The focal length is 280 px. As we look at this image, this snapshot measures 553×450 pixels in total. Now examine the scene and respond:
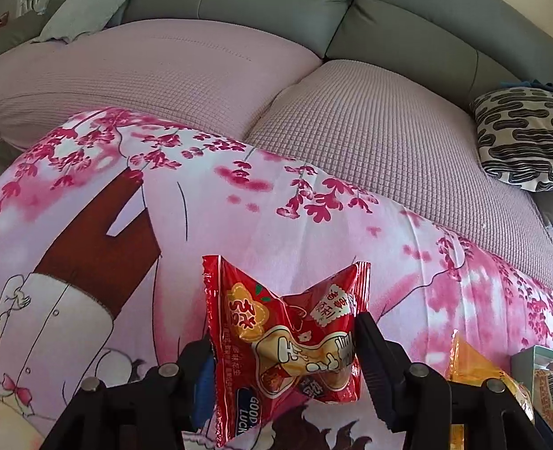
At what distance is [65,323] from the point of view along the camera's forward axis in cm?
12.1

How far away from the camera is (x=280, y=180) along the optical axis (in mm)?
243

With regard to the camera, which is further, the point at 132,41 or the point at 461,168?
the point at 132,41

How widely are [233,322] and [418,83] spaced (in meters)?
0.78

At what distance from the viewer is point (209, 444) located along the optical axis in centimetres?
11.0

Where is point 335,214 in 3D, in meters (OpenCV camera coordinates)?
(0.049, -0.009, 0.226)

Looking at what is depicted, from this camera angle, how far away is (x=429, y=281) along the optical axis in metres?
0.20

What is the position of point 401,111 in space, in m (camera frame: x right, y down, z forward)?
(0.206, -0.196, 0.402)

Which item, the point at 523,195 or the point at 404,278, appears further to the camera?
the point at 523,195

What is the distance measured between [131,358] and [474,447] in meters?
0.16

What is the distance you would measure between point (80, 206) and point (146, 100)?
0.22 m

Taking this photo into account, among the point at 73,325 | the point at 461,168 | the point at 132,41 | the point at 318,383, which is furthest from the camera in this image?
the point at 132,41

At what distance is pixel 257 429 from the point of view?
0.12 metres

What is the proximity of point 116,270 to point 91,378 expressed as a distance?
10.1cm

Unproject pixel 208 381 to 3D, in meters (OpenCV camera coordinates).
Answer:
(-0.023, 0.050, 0.077)

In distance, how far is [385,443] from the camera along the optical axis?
120mm

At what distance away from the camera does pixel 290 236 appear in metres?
0.20

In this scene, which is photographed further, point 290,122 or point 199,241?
point 290,122

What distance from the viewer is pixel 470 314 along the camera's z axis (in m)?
0.19

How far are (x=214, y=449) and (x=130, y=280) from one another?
0.11 metres

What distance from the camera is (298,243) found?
20.2 centimetres

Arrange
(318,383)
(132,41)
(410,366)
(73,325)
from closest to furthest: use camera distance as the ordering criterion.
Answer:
(410,366) < (318,383) < (73,325) < (132,41)

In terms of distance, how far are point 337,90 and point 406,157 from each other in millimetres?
191
